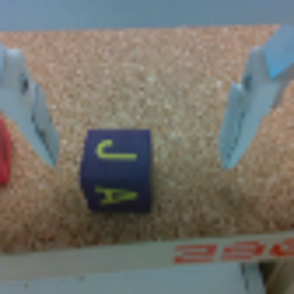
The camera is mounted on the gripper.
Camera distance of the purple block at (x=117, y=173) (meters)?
Depth: 0.174 m.
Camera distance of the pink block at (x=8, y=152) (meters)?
Depth: 0.221 m.
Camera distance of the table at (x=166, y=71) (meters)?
Depth: 0.277 m.
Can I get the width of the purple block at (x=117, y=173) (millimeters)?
Maybe 32 mm.
